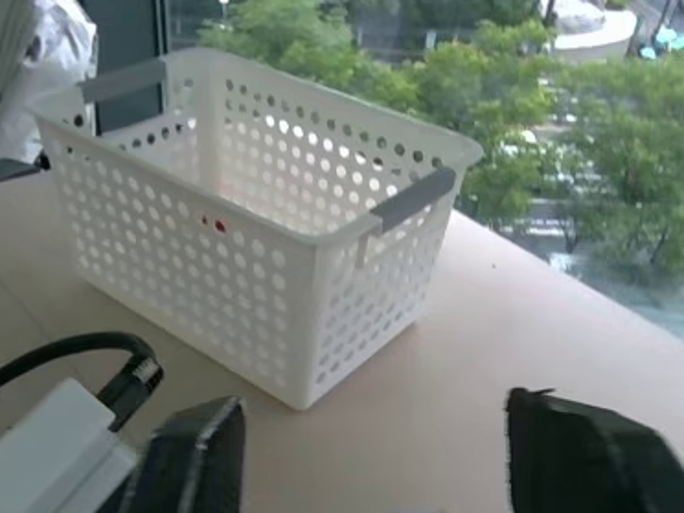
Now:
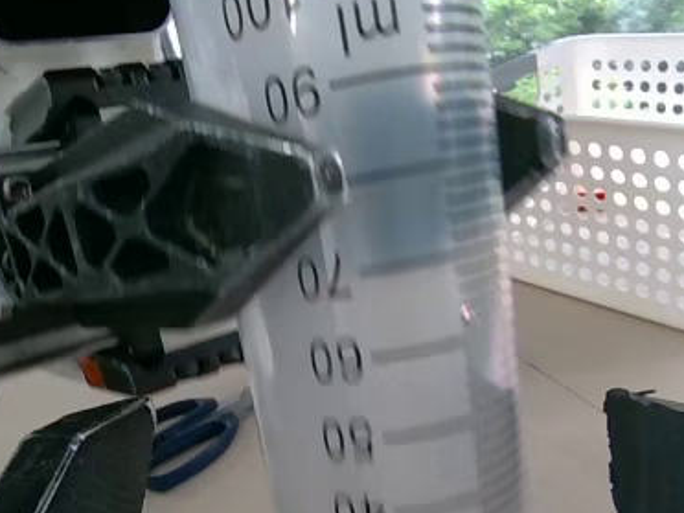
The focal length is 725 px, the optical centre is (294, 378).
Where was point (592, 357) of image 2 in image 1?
hidden
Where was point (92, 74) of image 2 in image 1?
out of view
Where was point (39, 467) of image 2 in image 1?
on the gripper
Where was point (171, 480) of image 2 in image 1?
out of view
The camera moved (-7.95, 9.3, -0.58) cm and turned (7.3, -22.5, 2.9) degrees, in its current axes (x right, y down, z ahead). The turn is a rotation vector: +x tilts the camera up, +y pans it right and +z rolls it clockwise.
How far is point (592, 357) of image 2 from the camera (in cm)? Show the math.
Match in image 1: hidden, so can't triangulate
Estimated depth: about 44.5 cm
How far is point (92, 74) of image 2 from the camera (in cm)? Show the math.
Match in image 1: out of view, so can't triangulate
Estimated depth: about 14.6 cm
